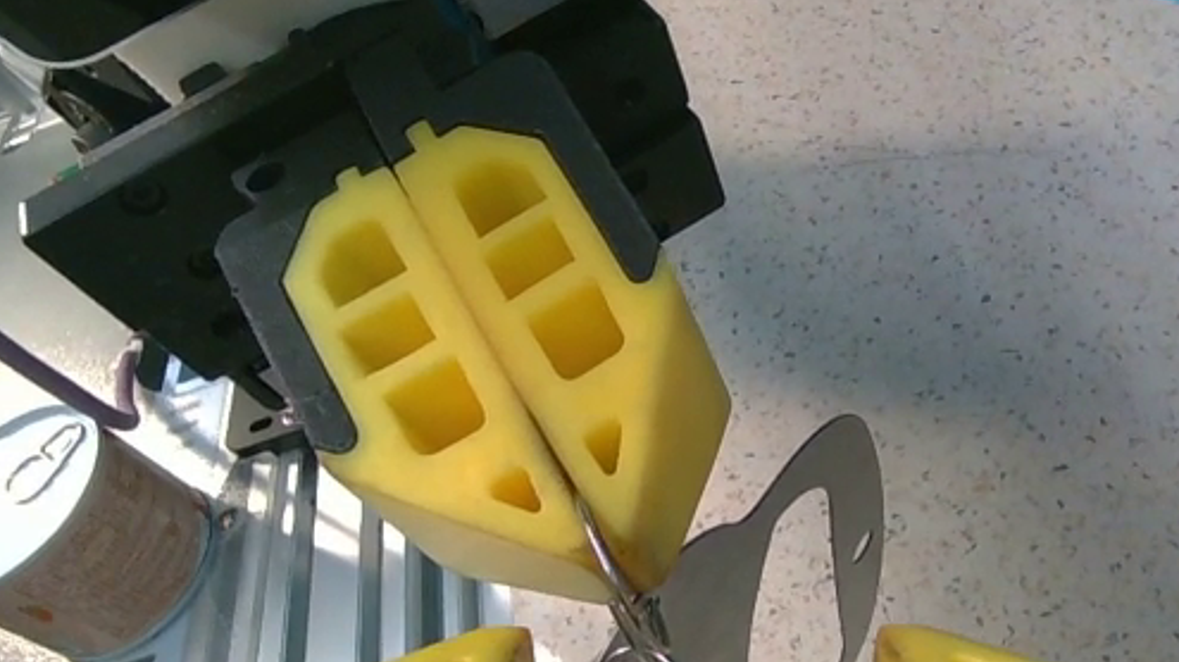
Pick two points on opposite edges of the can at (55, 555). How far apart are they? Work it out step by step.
True size ≈ 7.2 cm
Endpoints: (24, 633), (105, 432)
Apparent size = √((105 - 24)² + (633 - 432)²) = 217 px
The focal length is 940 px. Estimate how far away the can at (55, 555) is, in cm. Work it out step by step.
Depth = focal length × true size / apparent size = 940 × 7.2 / 217 = 31.2 cm
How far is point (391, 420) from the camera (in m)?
0.12
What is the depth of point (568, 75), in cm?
16.2
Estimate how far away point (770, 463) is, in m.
0.32
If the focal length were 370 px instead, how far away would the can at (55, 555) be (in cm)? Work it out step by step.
Depth = focal length × true size / apparent size = 370 × 7.2 / 217 = 12.3 cm
